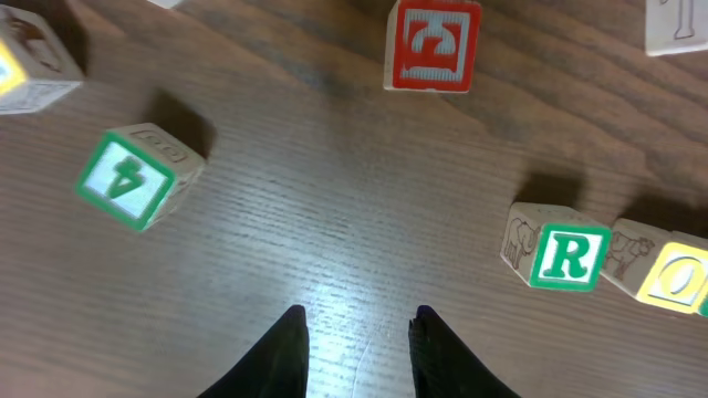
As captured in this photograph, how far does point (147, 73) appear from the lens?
0.153 m

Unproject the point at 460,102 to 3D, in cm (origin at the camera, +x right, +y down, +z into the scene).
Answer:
(4.7, -4.3, 16.0)

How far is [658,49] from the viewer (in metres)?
0.150

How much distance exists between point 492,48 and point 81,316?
24.1 cm

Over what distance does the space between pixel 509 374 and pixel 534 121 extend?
0.466ft

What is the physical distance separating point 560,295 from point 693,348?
0.090 meters

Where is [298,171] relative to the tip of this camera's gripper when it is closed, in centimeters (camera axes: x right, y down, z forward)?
(-2.6, -4.7, 7.2)

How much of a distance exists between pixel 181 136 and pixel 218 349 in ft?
0.377

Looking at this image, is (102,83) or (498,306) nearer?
(102,83)

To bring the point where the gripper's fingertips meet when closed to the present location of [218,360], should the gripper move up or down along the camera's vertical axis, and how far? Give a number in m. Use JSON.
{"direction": "down", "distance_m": 0.055}

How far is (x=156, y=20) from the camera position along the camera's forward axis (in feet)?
0.483

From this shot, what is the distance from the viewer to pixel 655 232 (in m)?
0.159

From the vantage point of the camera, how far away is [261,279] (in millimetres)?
182

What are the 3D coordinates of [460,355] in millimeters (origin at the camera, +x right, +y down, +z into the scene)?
(20, 29, 67)

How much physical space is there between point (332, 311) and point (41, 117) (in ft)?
0.529

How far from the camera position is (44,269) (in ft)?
0.581

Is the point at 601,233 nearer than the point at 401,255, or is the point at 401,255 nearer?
the point at 601,233

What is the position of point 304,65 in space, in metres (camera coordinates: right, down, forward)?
(-0.022, -0.058, 0.154)

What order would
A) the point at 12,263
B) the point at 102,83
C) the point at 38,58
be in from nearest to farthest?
the point at 38,58 → the point at 102,83 → the point at 12,263

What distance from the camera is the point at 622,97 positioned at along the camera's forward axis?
0.162 m

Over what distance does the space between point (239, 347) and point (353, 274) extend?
0.075 m

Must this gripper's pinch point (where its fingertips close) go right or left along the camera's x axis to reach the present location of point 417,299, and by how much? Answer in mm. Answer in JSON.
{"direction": "right", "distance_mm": 33}

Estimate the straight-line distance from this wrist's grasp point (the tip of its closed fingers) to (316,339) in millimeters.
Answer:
109

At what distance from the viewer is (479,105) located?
0.528ft

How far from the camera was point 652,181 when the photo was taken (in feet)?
0.569

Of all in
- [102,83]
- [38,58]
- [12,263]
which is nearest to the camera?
[38,58]

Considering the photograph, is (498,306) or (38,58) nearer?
(38,58)
